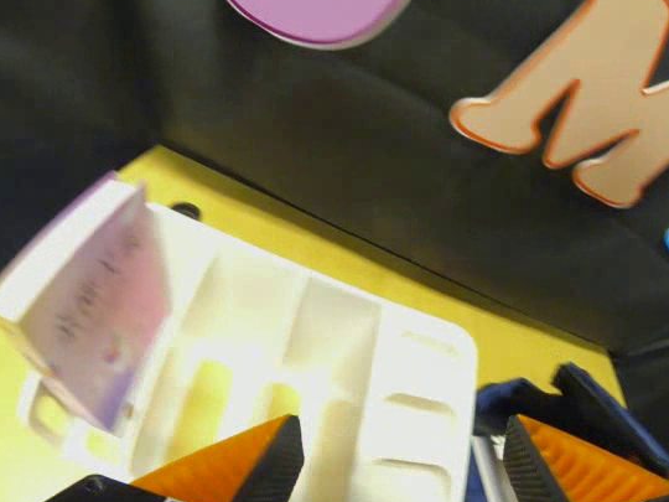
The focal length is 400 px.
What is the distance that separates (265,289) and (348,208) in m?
0.272

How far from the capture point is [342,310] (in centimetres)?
35.7

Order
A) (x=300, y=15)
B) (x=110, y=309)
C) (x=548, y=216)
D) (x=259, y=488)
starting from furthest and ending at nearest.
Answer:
(x=548, y=216) > (x=300, y=15) > (x=110, y=309) > (x=259, y=488)

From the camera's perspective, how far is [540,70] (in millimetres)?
323

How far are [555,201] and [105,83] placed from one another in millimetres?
667

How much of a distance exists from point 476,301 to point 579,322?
24.4 cm

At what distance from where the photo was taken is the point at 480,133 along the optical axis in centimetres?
41.2

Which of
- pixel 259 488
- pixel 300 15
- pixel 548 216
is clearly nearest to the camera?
pixel 259 488

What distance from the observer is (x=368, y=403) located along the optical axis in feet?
1.010

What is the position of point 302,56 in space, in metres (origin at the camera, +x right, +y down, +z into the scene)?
(-0.044, -0.237, 0.383)

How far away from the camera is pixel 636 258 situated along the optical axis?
52.2 centimetres

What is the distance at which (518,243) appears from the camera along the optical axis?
1.832ft

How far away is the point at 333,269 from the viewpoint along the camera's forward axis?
651 millimetres

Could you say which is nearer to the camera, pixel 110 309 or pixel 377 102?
pixel 110 309

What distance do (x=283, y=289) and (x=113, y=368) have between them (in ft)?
0.569

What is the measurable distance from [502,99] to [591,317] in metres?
0.589

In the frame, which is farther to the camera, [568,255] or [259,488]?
[568,255]

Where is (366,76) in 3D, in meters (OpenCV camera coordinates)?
(0.026, -0.213, 0.388)

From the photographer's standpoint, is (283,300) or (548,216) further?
(548,216)

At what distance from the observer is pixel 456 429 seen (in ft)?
1.014

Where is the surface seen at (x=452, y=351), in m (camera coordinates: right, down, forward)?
(0.111, 0.111, 0.358)

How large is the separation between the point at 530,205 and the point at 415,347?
0.292m

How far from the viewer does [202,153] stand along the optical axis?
56.7cm
